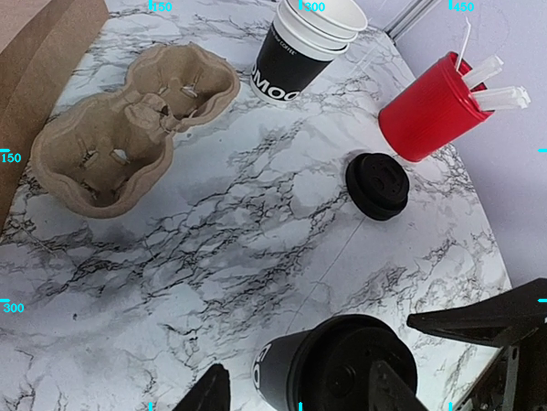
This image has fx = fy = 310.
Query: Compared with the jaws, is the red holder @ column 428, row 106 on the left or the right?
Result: right
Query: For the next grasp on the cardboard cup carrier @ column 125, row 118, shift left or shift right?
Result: left
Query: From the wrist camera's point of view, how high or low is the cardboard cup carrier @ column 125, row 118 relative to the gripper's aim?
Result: up: 2.7 inches
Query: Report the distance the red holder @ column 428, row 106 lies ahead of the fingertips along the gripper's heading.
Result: approx. 13.5 inches
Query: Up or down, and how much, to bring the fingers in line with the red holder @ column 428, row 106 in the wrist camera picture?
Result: up: 2.6 inches
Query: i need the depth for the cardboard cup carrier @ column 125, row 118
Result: approx. 8.9 inches
